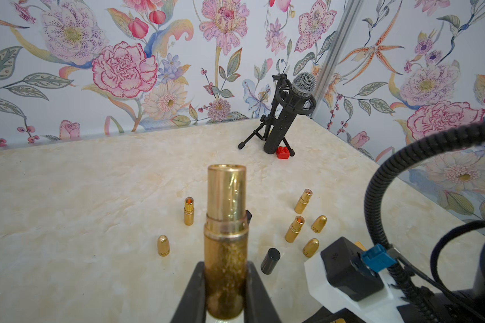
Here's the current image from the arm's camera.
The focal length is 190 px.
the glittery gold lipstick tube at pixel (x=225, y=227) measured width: 1.9 cm
